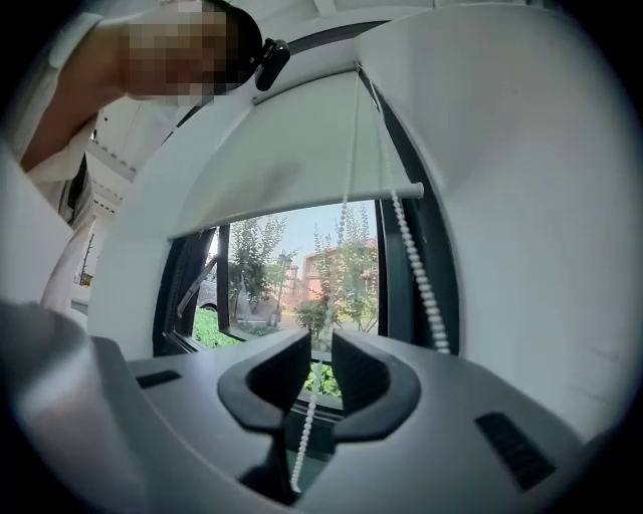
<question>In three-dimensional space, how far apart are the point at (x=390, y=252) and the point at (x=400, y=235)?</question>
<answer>3.4 cm</answer>
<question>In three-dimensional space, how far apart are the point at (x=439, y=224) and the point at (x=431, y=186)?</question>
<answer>7.0 cm</answer>
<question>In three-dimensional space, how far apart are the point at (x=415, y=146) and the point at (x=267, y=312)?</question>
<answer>63.1 cm</answer>
